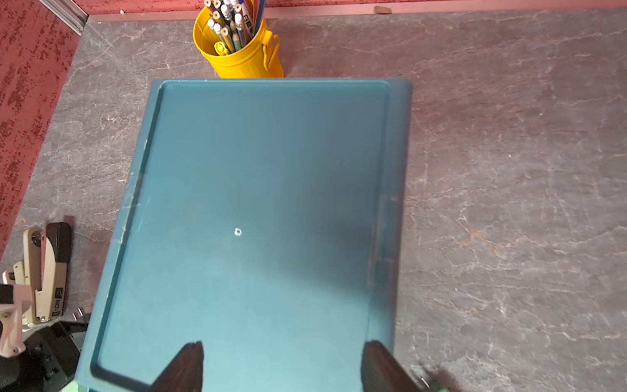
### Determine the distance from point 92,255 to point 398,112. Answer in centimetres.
50.6 centimetres

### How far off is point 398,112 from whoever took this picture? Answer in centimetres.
17.0 centimetres

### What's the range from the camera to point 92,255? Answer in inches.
16.6 inches

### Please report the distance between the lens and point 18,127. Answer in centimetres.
49.4 centimetres

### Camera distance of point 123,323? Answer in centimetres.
16.3 centimetres

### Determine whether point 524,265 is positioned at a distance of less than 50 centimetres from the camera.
Yes

